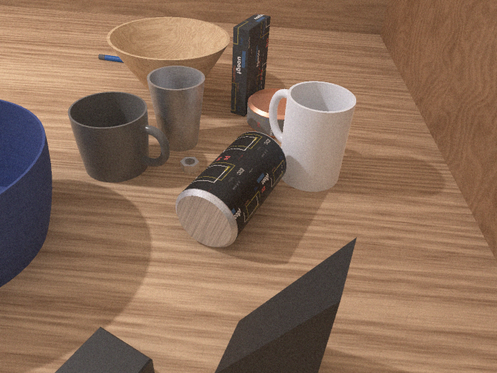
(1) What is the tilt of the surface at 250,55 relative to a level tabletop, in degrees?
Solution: 90
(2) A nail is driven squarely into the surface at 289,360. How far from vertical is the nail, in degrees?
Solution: 90
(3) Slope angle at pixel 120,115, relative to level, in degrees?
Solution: 87
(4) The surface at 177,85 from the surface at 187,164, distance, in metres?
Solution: 0.103
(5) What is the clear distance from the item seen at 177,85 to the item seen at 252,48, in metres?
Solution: 0.069
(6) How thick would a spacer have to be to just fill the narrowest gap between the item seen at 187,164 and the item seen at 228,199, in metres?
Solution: 0.041
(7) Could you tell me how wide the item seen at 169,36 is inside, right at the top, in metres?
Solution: 0.161
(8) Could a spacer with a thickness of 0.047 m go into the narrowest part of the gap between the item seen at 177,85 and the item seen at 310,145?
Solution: Yes.
